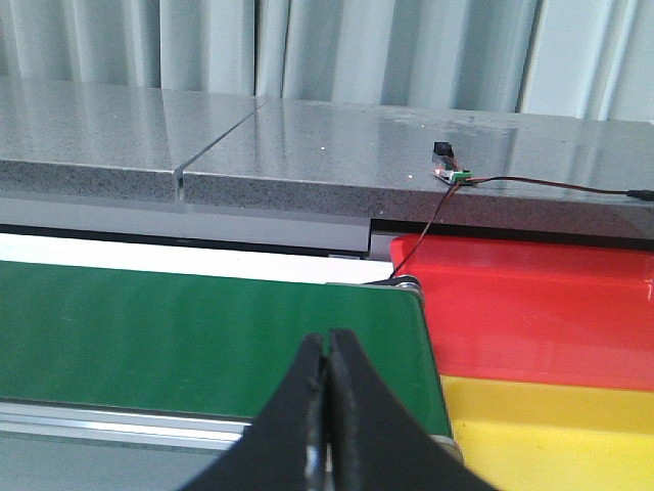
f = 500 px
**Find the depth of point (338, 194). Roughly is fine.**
about 562 millimetres

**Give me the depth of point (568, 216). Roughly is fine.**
about 555 millimetres

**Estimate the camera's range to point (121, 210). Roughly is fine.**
about 600 millimetres

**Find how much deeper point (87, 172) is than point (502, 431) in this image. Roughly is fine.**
about 216 millimetres

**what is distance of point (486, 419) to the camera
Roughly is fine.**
about 364 millimetres

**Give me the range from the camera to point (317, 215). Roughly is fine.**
about 586 millimetres

